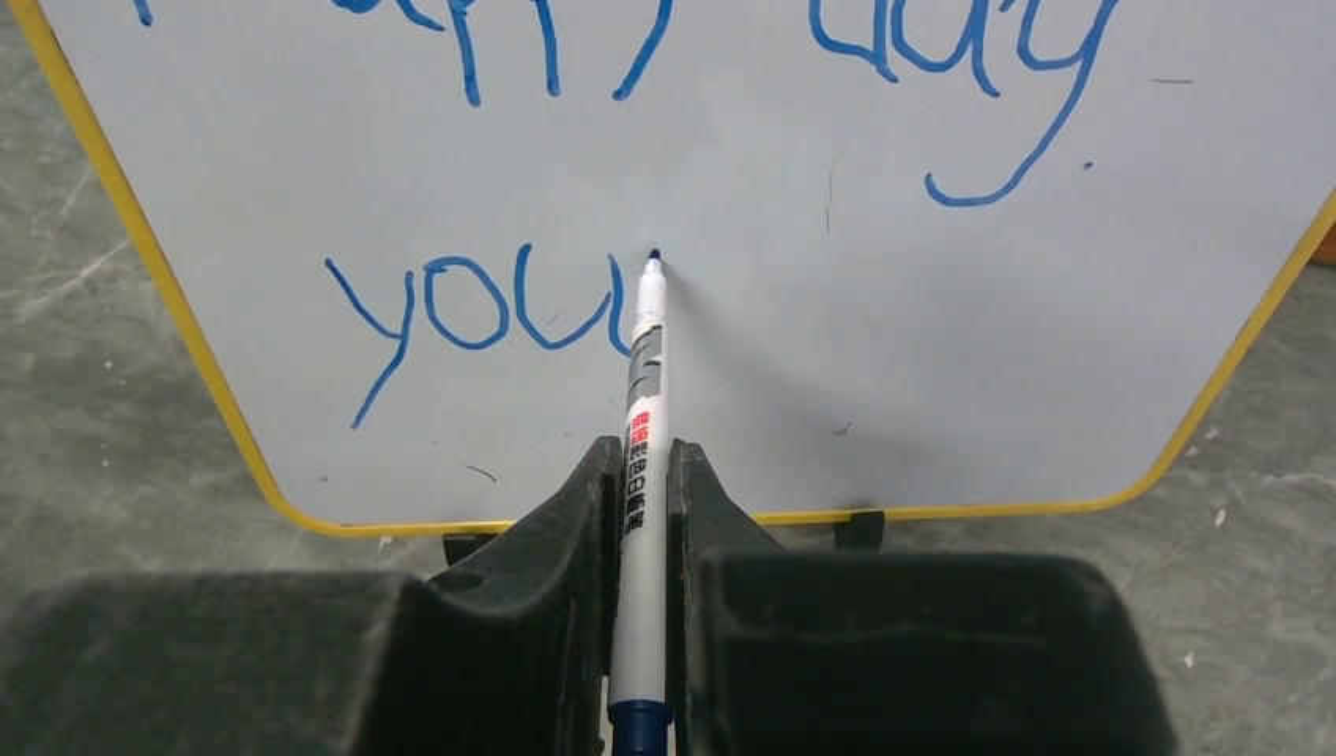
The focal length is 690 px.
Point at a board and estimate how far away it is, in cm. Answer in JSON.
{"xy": [976, 197], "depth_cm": 19.5}
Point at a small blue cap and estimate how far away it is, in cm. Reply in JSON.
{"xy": [642, 717], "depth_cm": 9.3}
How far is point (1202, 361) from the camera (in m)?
0.238
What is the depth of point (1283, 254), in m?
0.212
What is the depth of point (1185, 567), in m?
0.307
